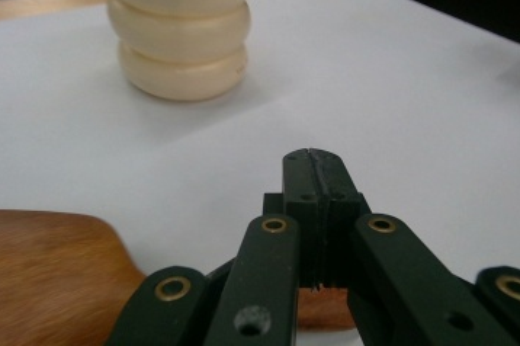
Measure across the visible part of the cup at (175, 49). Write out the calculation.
Physical size: about 9.8 cm
Opposite edges: (118, 49), (246, 49)
Size in the image = 246 - 118 = 128 px
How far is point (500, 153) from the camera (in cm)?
26.6
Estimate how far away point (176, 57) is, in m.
0.219
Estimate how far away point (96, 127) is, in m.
0.222
